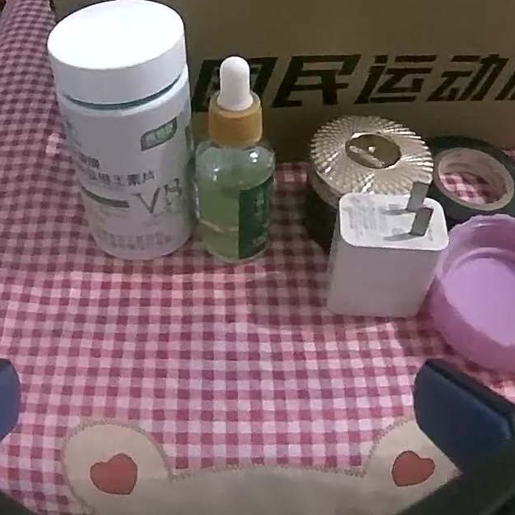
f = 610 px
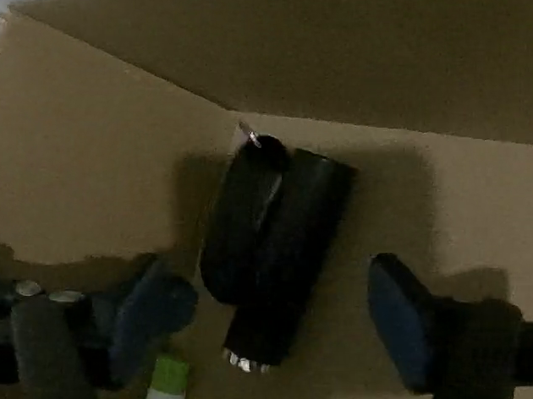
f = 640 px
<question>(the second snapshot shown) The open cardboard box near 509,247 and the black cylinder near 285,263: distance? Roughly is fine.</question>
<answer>3 inches.</answer>
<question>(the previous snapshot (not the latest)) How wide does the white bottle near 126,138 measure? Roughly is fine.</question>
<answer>2 inches.</answer>
